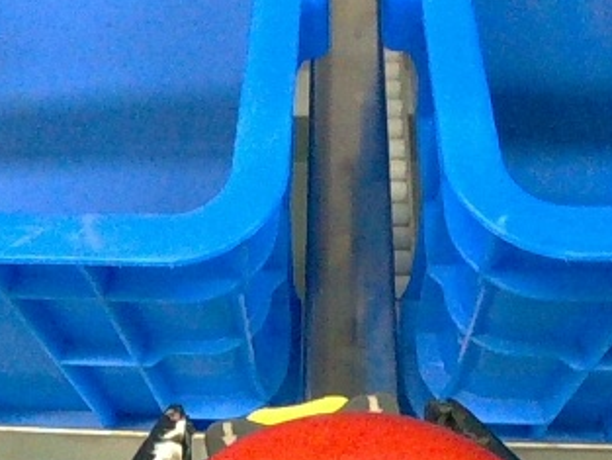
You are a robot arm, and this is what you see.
The distance from the camera to point 364,228 is 36 cm.
From where the picture was taken, point 532,398 is about 29 cm away.
Point 321,218 is at a depth of 37 cm.
The camera is separated from point 171,269 by 21 cm.
Comparing point 433,20 and point 524,251, the smaller distance from the camera belongs to point 524,251.
